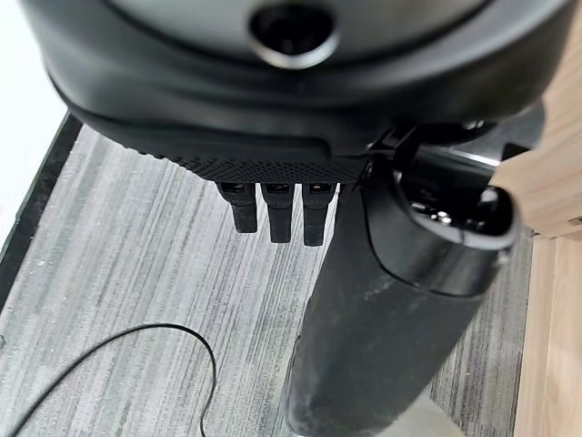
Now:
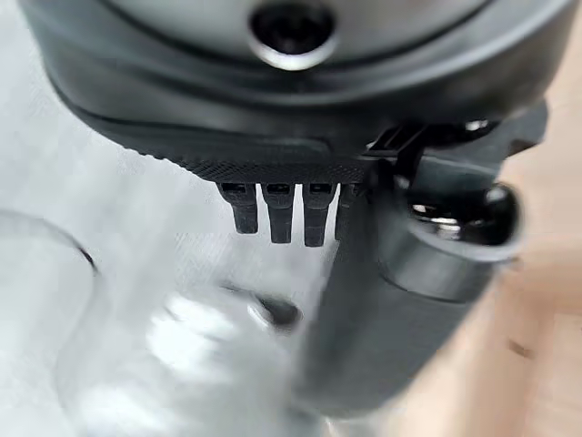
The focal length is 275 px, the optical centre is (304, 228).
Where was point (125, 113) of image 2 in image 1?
on the gripper
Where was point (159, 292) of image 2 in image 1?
[275, 331]
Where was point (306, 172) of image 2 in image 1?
on the gripper
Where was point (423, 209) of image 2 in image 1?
on the gripper
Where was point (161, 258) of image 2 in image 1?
[271, 300]
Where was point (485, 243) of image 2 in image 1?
on the gripper
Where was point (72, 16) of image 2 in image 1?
on the gripper
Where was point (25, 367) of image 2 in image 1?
[181, 415]
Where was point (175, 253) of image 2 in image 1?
[281, 294]
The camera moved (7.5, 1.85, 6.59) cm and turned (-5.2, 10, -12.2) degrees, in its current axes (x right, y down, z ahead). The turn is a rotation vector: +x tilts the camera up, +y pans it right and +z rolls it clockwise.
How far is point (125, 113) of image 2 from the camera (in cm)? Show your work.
Same point in image 1: it moves with the camera, so can't triangulate
Estimated depth ≈ 5.4 cm
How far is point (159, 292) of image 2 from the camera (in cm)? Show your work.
Same point in image 1: (275, 331)
Lens distortion: small
Corrected for the turn = (275, 331) rotated by (5.2, -10, 12.2) degrees = (208, 293)
Disparity in x = 208 - 159 = 49 px
Pixels from centre = 208 - 304 = -96 px
Depth = (focal length × move right - pixels from centre × move ahead) / disparity = (275 × 7.5 - (-96) × 6.59) / 49 = (2062.5 - (-632.64)) / 49 = 2695.14 / 49 = 55.0 cm
